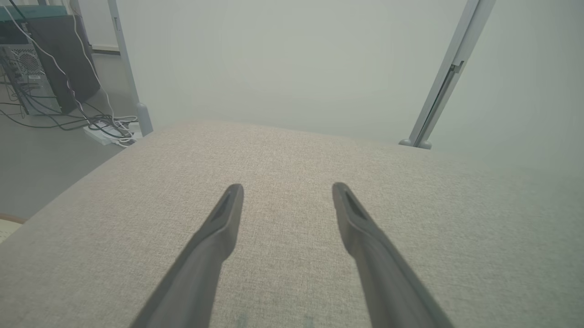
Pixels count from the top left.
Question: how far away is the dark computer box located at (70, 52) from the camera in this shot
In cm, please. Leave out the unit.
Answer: 107.9

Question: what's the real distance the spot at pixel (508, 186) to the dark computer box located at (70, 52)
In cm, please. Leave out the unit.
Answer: 173.8

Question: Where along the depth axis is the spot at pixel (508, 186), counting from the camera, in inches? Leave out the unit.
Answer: 12.8

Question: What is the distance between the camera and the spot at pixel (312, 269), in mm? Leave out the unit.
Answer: 189

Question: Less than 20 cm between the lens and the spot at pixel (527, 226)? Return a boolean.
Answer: False

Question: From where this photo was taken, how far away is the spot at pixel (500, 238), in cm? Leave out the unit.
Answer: 23.2

